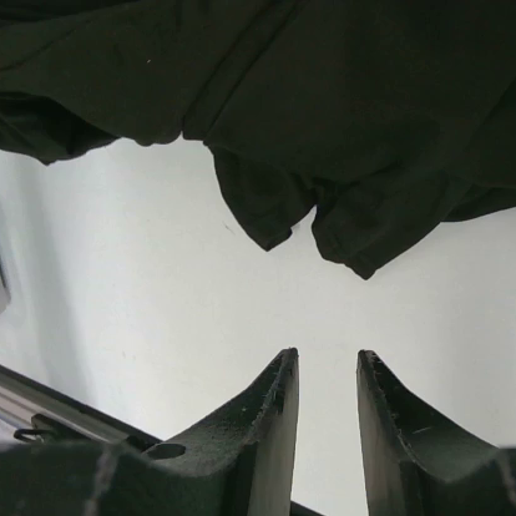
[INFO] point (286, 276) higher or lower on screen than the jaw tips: higher
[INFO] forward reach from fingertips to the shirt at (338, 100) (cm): 15
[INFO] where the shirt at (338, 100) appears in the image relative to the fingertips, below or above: above
